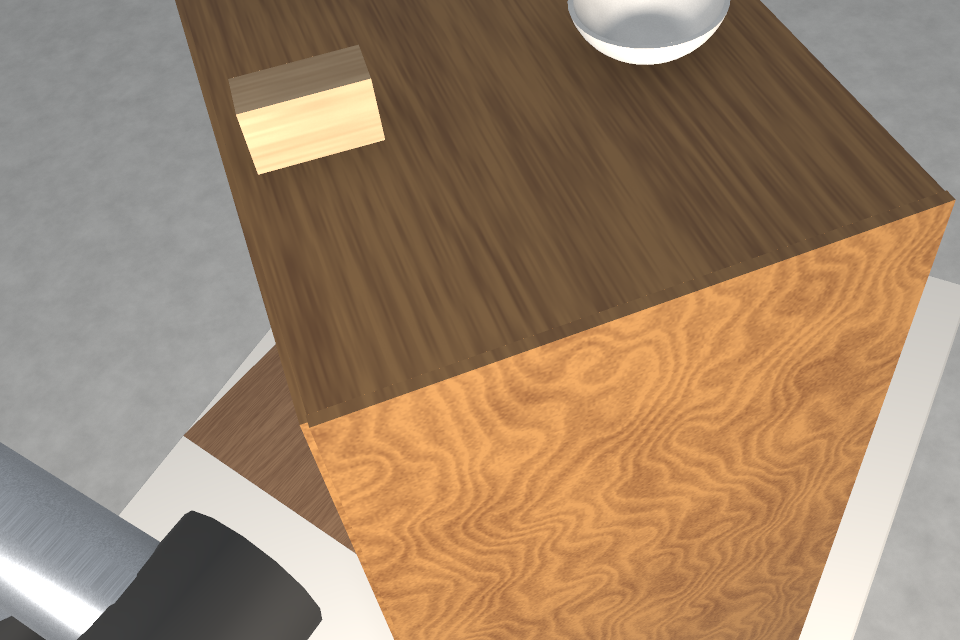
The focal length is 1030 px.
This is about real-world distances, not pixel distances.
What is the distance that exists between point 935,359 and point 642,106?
0.688 meters

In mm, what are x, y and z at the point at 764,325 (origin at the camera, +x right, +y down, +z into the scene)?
(136, 3, 492)

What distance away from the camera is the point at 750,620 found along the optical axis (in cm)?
79.8

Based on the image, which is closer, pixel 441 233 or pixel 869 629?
pixel 441 233

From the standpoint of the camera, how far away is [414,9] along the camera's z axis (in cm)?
60.8

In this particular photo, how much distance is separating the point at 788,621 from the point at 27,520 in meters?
0.622

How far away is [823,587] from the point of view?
3.071 feet

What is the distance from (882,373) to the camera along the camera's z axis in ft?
1.872

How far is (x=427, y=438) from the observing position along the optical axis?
18.24 inches

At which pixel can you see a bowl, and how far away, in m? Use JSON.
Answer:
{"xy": [647, 27], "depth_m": 0.567}

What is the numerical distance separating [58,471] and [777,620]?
1570 millimetres

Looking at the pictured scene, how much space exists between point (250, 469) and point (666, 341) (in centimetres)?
70.4

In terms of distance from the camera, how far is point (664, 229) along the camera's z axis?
47.7 centimetres

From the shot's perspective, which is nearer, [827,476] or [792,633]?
[827,476]

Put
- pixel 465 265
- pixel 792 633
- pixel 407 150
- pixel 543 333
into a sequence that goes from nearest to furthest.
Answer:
pixel 543 333, pixel 465 265, pixel 407 150, pixel 792 633

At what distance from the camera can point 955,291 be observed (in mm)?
1129

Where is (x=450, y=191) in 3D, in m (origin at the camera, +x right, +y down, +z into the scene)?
(-0.015, -0.064, 0.508)

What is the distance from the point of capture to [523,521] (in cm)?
55.2
